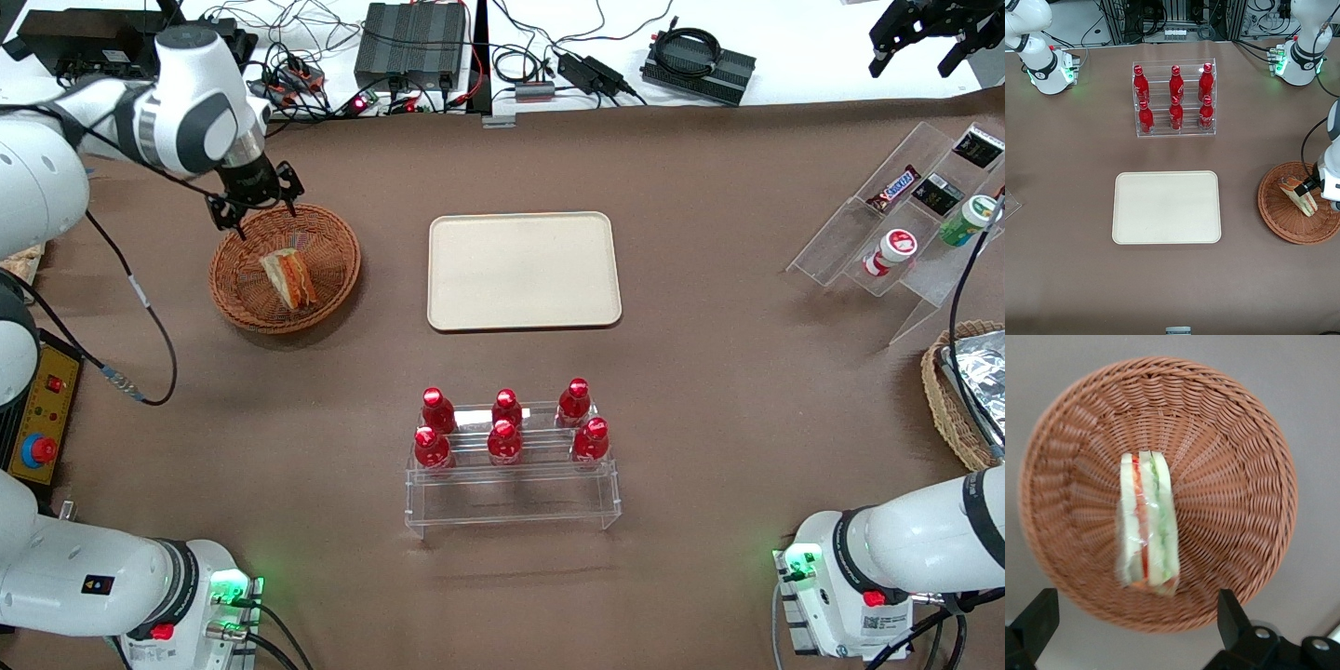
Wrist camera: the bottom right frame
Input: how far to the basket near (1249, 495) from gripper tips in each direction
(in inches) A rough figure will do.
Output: 5 inches right, 2 inches up, 6 inches forward
